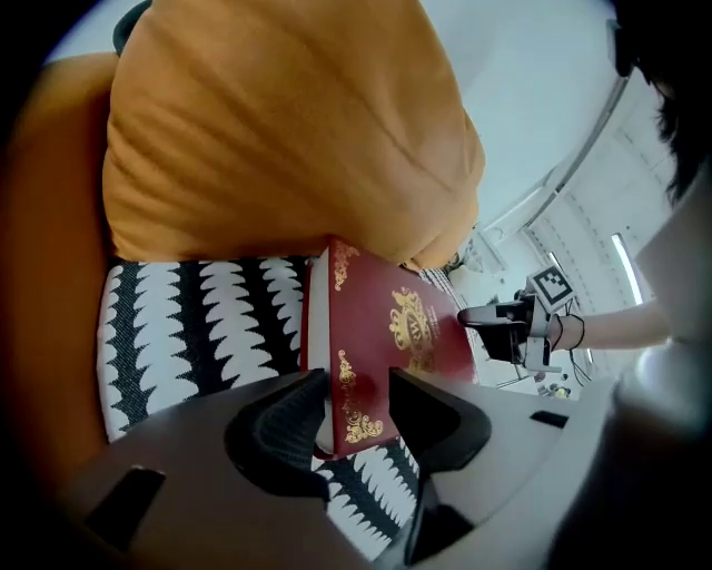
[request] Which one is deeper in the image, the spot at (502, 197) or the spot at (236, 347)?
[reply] The spot at (502, 197)
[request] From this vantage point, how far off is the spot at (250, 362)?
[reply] 122 mm
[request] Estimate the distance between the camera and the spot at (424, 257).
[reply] 462 mm
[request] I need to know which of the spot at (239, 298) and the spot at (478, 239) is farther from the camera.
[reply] The spot at (478, 239)
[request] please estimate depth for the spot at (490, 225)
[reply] 1545 mm
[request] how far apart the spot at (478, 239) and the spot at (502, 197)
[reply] 443 mm
